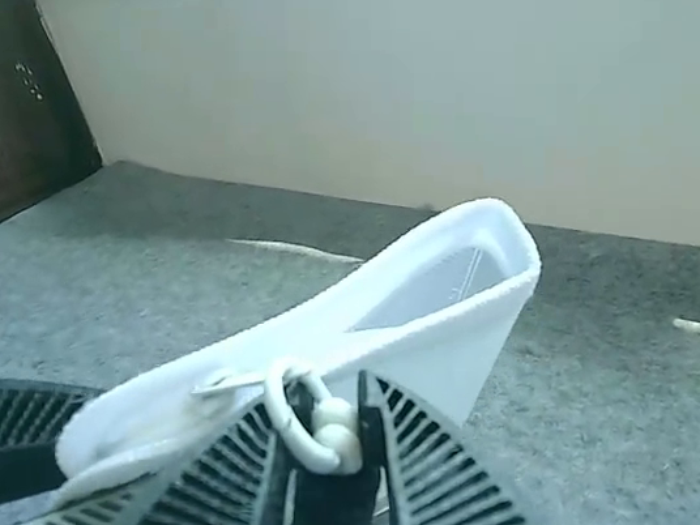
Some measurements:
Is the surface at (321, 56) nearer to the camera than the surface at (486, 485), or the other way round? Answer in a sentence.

The surface at (486, 485) is the nearer one.

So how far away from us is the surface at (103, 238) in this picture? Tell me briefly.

About 62.0 centimetres.

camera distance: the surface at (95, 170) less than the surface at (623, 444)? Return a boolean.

False

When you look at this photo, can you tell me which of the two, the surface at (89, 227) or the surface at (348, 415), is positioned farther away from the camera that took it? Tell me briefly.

The surface at (89, 227), by depth.

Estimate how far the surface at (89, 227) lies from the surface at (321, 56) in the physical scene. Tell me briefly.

About 32.3 centimetres, straight-line.

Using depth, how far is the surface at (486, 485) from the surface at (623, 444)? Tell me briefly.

Around 26.3 centimetres, point to point.

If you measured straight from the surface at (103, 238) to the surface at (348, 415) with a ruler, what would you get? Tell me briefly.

Somewhere around 56.4 centimetres.

